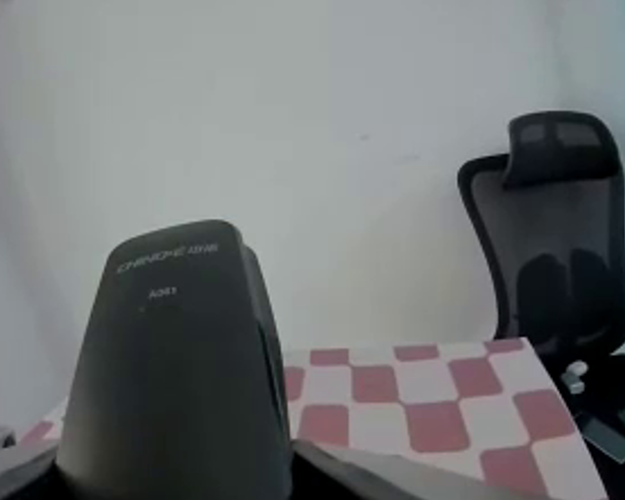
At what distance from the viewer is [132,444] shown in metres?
0.07

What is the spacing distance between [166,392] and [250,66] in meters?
1.05

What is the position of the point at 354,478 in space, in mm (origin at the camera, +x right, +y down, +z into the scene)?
(13, 55, 78)

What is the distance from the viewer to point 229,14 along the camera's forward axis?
895 mm

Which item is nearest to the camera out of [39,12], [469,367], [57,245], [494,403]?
[494,403]

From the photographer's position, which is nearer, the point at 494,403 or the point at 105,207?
the point at 494,403

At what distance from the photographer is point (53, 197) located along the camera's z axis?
108.0 centimetres

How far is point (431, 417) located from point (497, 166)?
2.435 feet

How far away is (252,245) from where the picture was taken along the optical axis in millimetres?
1129

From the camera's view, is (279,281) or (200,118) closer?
(200,118)

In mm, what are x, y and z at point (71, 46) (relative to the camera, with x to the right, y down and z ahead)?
(-772, -746, 892)

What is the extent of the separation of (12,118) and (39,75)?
233 mm

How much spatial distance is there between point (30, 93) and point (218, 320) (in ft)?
4.78

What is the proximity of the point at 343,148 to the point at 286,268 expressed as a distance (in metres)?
0.42

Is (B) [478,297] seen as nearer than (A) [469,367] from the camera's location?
No

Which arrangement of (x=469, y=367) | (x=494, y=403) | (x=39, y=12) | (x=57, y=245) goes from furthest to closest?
(x=57, y=245) → (x=39, y=12) → (x=469, y=367) → (x=494, y=403)

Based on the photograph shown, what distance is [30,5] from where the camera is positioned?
824 mm

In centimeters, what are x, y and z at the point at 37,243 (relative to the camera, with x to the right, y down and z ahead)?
(-115.9, -4.6, 114.4)

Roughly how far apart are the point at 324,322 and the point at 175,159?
29.59 inches

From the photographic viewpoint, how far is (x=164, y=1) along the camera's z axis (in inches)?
34.17

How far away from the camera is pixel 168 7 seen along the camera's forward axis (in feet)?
2.88

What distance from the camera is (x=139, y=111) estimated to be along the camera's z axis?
3.224 ft

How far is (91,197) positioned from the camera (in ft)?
3.55
